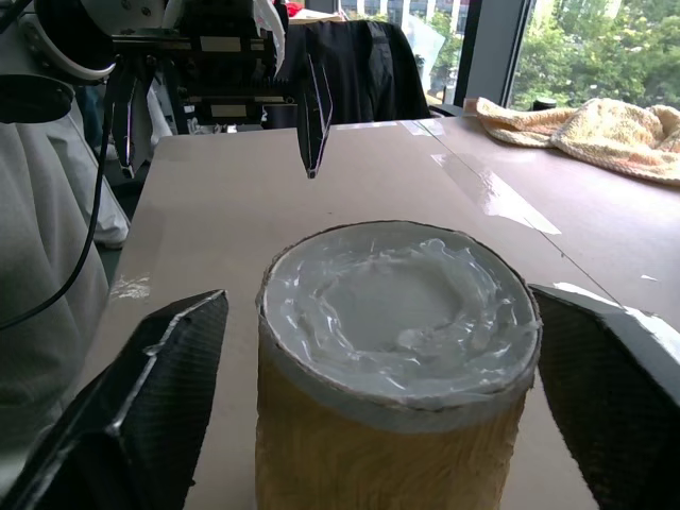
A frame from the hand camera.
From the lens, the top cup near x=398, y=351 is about 73 millimetres away.
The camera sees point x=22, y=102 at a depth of 300 millimetres.
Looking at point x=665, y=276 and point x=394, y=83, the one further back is point x=394, y=83.
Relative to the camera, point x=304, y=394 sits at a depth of 70 millimetres.
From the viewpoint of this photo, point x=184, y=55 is 211 millimetres away.
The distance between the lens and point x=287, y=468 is 83 millimetres.
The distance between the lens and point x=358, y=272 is 89 millimetres.
